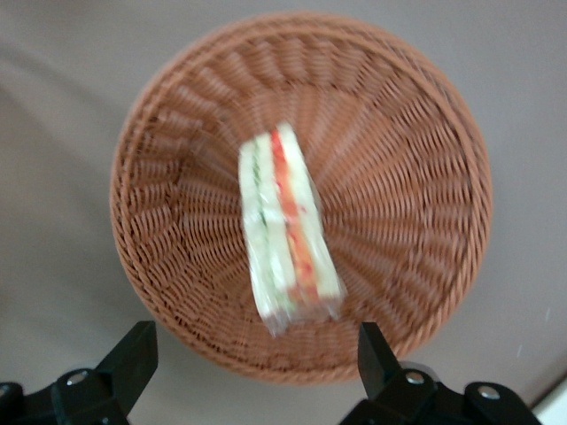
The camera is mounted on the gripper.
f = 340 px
Do I correct left or right to get aligned with the sandwich? Answer in a sentence. Answer: For alignment with the sandwich, the direction of travel is right.
How far does the hand need to go straight ahead to be even with the sandwich? Answer in a sentence. Answer: In the pointing direction, the distance still to close between the jaws and the sandwich is 57 millimeters.
